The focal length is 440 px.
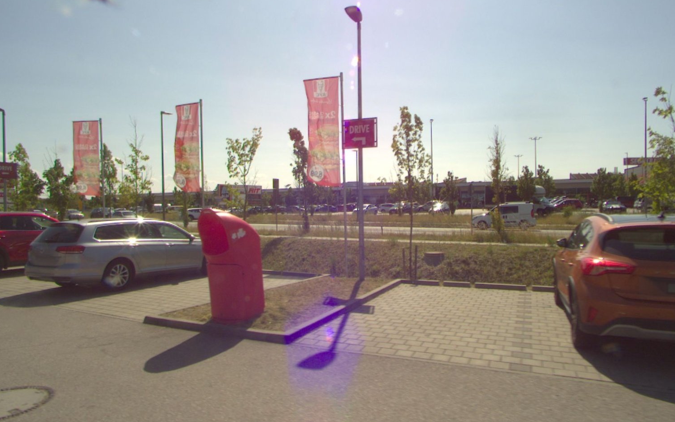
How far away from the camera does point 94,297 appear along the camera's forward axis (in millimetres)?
8306

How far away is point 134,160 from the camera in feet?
69.5

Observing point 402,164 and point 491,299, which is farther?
point 402,164

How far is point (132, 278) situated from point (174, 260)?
114 centimetres

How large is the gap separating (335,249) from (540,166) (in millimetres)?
48048

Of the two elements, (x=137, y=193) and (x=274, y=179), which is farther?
(x=274, y=179)

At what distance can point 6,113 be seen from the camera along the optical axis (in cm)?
1877

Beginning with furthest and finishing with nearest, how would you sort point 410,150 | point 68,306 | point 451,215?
point 451,215, point 410,150, point 68,306

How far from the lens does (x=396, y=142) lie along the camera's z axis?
1433cm

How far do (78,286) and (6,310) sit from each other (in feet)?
8.46

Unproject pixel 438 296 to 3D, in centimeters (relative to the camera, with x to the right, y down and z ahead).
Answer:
(193, 156, 842)

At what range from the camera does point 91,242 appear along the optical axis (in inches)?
339

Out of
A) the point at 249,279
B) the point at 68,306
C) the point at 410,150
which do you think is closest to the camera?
the point at 249,279

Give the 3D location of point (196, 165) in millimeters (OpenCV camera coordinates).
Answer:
(-6535, -2033, 20364)

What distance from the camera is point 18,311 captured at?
7133 mm

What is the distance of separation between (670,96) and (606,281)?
33.0 ft

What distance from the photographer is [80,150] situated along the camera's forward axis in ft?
78.6

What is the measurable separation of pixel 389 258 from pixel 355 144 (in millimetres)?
7705

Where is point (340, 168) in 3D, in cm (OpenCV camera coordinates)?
(10, -152, 1656)

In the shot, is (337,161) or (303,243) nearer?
(337,161)

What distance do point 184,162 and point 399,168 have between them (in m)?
11.2

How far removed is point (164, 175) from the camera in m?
26.6

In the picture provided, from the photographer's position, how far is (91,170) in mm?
23952
